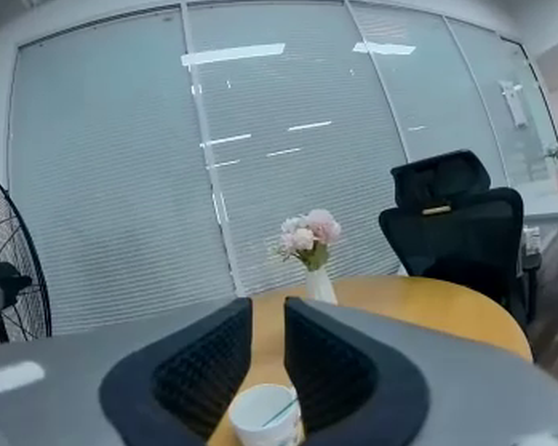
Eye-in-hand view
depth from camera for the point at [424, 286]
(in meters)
0.771 m
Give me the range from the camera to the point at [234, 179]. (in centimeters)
110.4 cm
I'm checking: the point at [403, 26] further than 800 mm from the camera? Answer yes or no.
yes
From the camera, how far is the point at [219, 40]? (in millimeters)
1072 mm
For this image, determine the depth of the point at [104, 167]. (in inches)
37.8 in
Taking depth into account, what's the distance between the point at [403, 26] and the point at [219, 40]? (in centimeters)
145.7 cm
